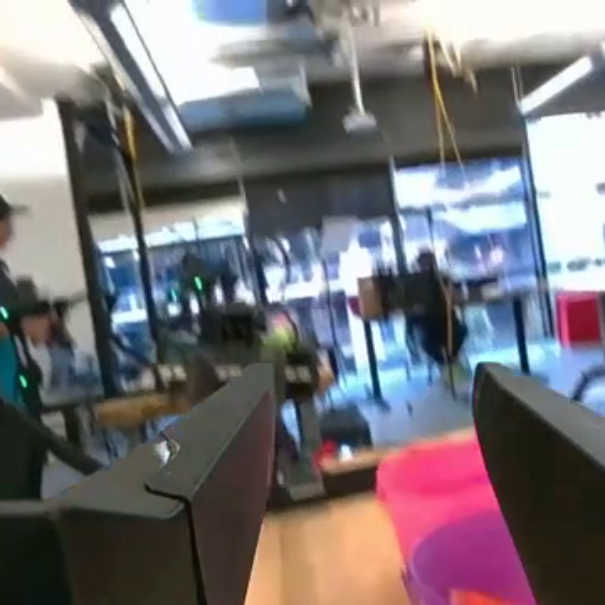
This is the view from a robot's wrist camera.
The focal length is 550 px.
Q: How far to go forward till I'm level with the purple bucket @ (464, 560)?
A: 23.5 cm.
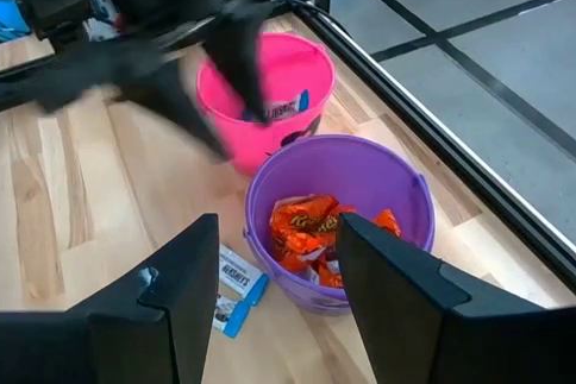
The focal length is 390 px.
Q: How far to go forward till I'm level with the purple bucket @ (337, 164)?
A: 25.1 cm.
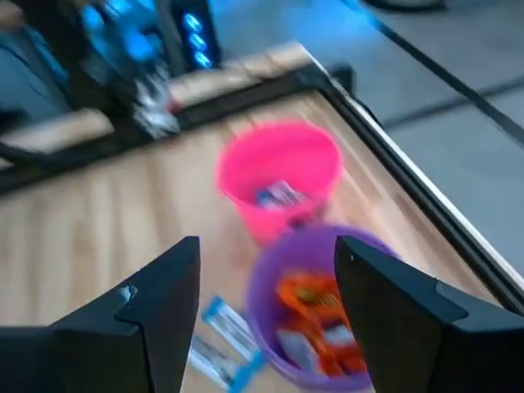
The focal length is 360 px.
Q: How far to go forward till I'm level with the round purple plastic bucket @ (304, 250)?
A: 23.2 cm.
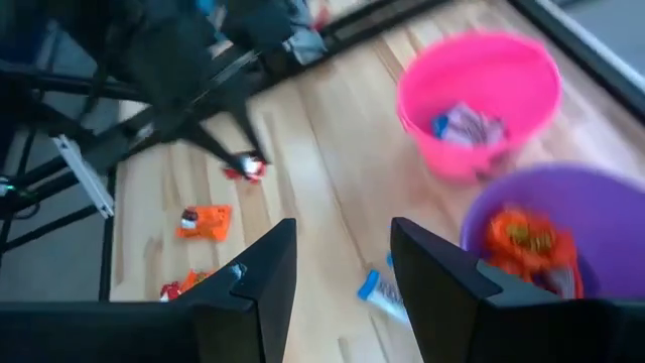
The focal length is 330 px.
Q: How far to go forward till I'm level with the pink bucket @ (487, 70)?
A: 29.7 cm.
